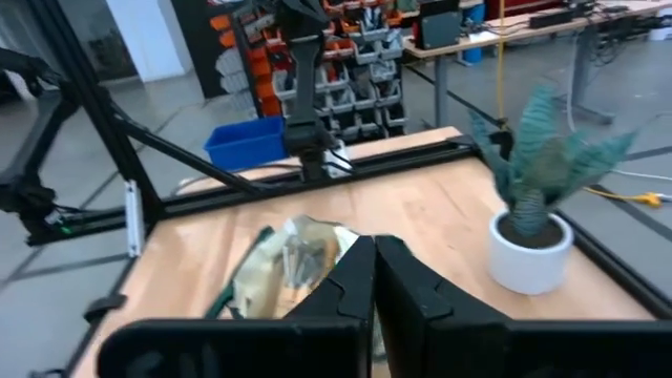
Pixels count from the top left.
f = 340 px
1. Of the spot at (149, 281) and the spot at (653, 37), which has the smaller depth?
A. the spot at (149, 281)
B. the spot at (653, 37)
A
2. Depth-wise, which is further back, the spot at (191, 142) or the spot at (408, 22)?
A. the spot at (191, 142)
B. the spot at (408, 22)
A
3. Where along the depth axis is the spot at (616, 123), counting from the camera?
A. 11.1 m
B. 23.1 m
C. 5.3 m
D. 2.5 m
D
